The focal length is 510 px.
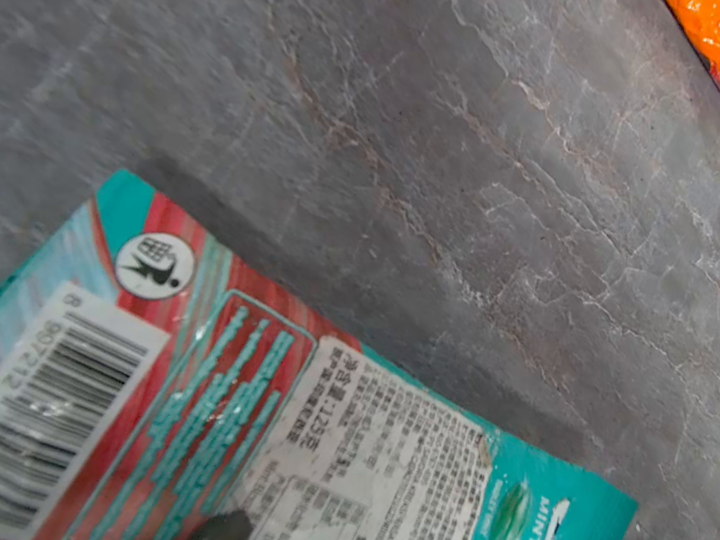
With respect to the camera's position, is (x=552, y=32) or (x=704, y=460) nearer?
(x=552, y=32)

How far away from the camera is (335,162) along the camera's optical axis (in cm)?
13.7

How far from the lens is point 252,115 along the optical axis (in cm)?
13.0

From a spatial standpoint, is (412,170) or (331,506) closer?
(331,506)

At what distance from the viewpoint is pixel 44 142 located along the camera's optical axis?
11.6 centimetres

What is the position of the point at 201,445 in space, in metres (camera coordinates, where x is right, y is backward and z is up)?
(-0.027, -0.104, -0.030)

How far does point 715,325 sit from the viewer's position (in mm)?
201

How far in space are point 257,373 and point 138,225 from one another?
1.30 inches

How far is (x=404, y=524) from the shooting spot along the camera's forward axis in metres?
0.120

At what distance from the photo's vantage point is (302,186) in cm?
13.5

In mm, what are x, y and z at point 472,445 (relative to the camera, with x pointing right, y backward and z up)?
(29, -128, -42)

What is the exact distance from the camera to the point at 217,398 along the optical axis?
0.106m

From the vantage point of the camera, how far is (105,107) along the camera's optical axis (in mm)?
120

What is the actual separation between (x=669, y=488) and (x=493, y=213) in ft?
0.462

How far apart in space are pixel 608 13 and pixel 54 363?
187 mm

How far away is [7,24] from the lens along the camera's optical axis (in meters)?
0.114

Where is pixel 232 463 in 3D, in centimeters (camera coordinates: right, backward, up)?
(-2.2, -10.7, -3.4)

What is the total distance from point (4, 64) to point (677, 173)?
210 millimetres

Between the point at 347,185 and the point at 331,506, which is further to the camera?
the point at 347,185

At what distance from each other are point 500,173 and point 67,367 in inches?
4.59

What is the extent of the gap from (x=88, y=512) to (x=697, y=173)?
225 mm

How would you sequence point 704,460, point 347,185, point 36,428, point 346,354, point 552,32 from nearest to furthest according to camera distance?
point 36,428 → point 346,354 → point 347,185 → point 552,32 → point 704,460

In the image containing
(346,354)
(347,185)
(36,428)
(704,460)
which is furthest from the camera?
(704,460)
